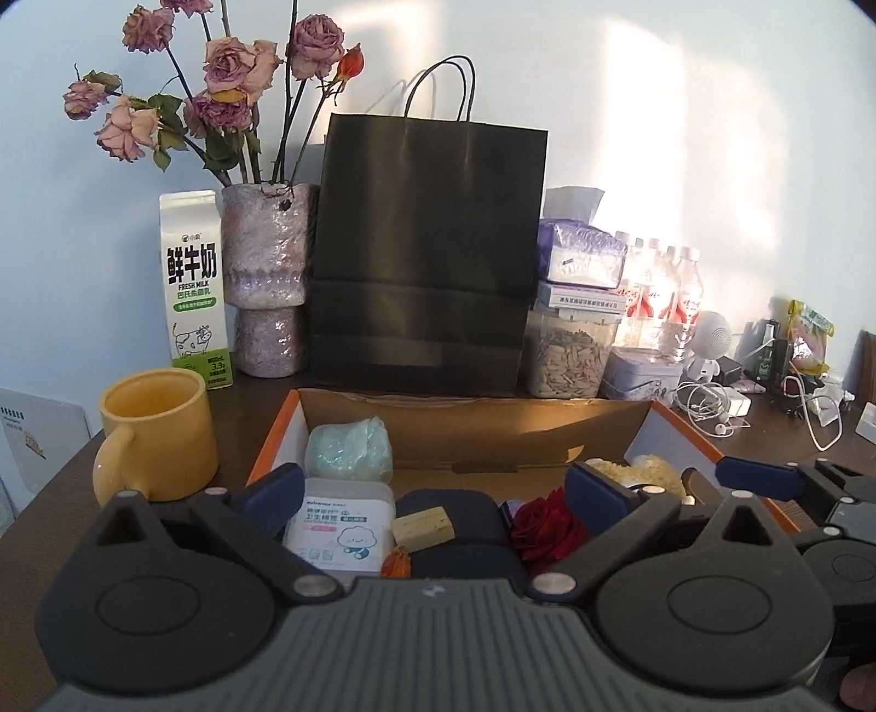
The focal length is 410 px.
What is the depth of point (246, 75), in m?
0.282
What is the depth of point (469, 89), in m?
0.468
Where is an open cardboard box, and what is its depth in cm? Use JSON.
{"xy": [493, 433], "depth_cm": 33.8}
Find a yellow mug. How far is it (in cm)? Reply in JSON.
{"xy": [156, 433], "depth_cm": 23.5}
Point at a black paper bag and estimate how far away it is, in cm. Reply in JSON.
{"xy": [427, 252], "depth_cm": 44.9}
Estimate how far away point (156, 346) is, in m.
0.571
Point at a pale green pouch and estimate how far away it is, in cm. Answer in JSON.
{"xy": [351, 449], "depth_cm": 27.2}
